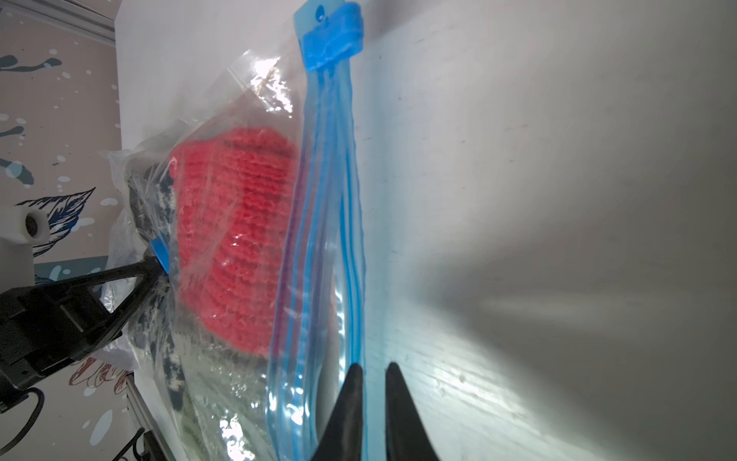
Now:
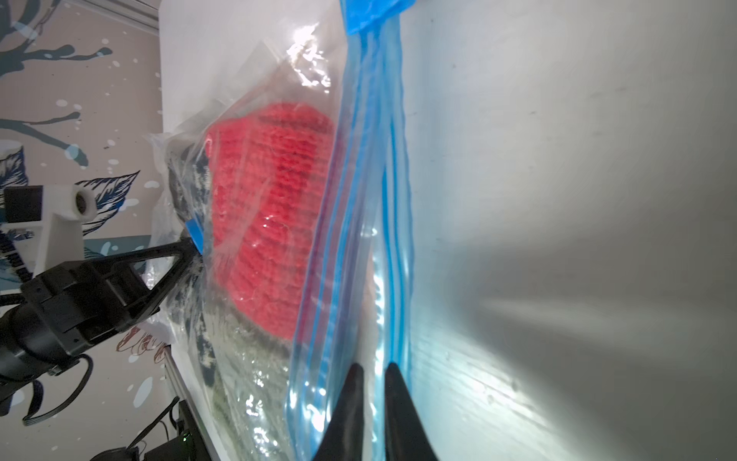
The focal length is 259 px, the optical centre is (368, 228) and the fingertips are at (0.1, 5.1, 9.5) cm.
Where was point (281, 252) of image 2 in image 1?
[248, 270]
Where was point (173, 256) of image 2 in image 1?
[135, 277]
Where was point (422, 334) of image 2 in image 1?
[383, 338]
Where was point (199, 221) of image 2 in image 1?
[164, 240]
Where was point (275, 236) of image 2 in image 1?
[242, 254]
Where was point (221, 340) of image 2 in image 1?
[193, 359]
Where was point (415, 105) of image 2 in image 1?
[368, 132]
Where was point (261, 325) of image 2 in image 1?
[230, 342]
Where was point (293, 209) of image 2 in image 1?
[259, 228]
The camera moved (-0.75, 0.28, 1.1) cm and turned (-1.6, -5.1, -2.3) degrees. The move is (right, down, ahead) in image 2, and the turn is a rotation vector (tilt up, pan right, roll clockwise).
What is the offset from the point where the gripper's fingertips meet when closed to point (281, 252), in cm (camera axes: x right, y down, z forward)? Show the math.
Same point in image 1: (248, 270)
Lens distortion: small
Without the rotation = (248, 270) rotated by (1.6, 5.1, 2.3) degrees = (274, 257)
Disparity in x = 274 - 281 = -7 px, too small to triangulate
Depth by eye: about 13.4 cm
Right of the camera = (x - centre x) * depth / focal length = (281 - 368) * 13.4 / 259 = -4.5 cm
Down from the camera = (y - centre y) * depth / focal length = (252 - 228) * 13.4 / 259 = 1.2 cm
Offset = (right, down, depth) - fingertips = (-4.5, 1.2, 13.4) - (0.1, 5.1, 9.5) = (-4.6, -3.9, 3.9) cm
Would closing now pinch that exact spot? no
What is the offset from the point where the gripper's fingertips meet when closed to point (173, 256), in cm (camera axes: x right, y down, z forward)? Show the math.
Same point in image 1: (135, 277)
Lens distortion: small
Without the rotation = (135, 277) rotated by (1.6, 5.1, 2.3) degrees = (173, 258)
Disparity in y = 258 - 256 = 2 px, too small to triangulate
Depth by eye: about 26.8 cm
Right of the camera: about -20.3 cm
Down from the camera: about 2.8 cm
Offset = (right, down, depth) - fingertips = (-20.3, 2.8, 26.8) - (0.1, 5.1, 9.5) = (-20.4, -2.3, 17.3) cm
Would closing now pinch that exact spot? no
